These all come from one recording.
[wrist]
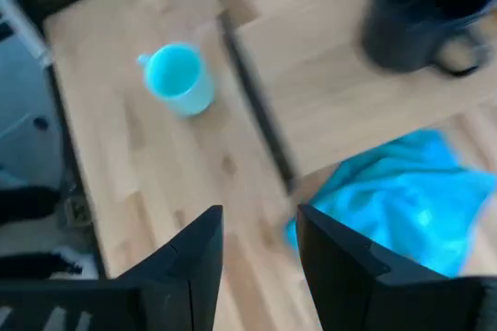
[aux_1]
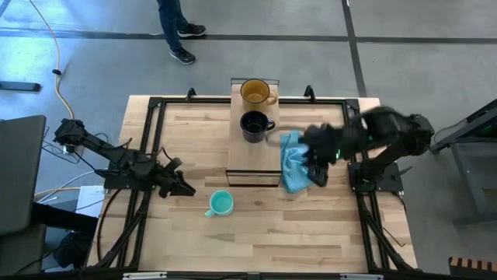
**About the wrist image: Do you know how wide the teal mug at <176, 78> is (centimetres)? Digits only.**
9.1

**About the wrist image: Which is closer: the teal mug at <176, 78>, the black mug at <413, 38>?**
black mug

